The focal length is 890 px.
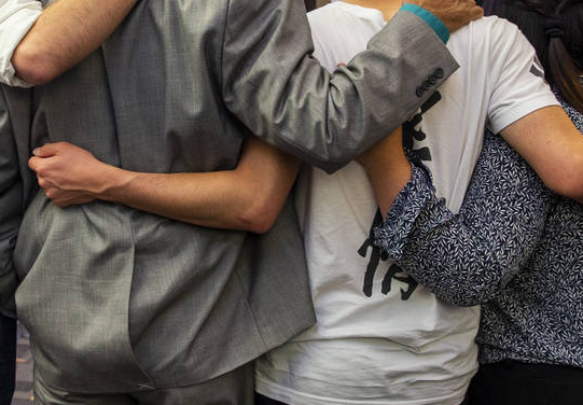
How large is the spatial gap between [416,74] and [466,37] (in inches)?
6.2

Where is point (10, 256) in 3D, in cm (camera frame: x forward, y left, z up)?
(131, 42, -8)

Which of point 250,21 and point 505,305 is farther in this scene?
point 505,305

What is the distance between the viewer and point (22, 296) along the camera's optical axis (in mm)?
1247

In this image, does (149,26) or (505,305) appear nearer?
(149,26)

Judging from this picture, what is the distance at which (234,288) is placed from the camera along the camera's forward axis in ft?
4.18

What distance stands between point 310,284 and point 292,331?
0.08 metres

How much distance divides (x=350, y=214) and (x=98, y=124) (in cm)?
39

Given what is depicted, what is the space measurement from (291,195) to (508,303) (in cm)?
37

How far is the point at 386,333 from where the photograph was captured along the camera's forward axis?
1.29m

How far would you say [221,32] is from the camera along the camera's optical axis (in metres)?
1.16

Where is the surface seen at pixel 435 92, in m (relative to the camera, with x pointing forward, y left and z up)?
(1.27, -0.20, 0.16)

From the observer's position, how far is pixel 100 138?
4.03 feet

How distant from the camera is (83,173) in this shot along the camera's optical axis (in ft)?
3.92

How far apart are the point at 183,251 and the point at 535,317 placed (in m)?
0.55

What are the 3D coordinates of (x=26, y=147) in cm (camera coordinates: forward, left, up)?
(127, 39, 8)

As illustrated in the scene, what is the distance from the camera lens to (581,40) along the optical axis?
142 centimetres

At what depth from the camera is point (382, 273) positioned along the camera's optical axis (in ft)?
4.29

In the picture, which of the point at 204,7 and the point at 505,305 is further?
the point at 505,305

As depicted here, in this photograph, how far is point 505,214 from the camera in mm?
1296

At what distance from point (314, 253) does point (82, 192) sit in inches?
13.8
